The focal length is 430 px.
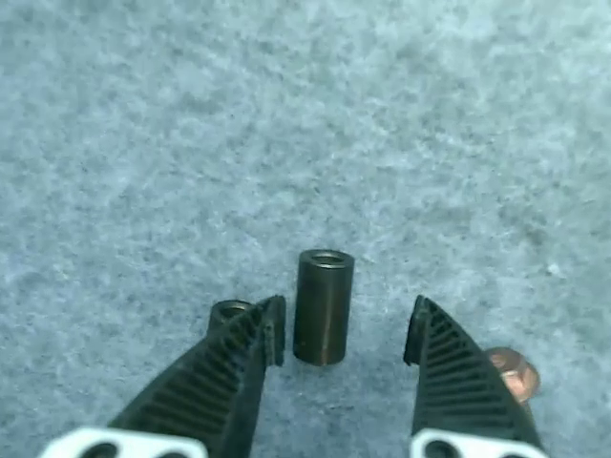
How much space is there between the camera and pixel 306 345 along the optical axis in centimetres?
13.6

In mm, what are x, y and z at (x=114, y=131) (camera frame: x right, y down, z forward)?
(-67, -33, 143)

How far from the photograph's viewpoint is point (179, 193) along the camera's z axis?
0.477 feet

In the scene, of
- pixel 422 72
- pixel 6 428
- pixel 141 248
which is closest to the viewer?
pixel 422 72

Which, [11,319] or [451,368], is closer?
[451,368]

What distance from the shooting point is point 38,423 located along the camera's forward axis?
0.174 metres

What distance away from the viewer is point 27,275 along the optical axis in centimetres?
15.9

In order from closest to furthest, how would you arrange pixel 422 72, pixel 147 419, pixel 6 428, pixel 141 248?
pixel 147 419
pixel 422 72
pixel 141 248
pixel 6 428

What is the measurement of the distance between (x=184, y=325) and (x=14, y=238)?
69 mm

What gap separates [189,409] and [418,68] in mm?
109

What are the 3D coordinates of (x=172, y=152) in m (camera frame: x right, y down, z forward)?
(-0.048, -0.026, 0.142)

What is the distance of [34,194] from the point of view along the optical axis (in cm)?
15.2

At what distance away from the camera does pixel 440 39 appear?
0.126 meters

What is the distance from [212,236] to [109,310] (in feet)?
0.164

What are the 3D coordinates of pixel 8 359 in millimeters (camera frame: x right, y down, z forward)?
(-121, 51, 169)

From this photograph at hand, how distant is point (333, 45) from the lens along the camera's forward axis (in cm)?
13.0

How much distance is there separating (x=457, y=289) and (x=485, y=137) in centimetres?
4.9

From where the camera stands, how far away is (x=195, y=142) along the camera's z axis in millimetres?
141

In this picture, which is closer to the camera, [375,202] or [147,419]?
[147,419]

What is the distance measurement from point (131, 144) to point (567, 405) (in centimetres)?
17.1

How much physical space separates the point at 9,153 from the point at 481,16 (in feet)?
0.524

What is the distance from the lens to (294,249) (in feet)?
0.476
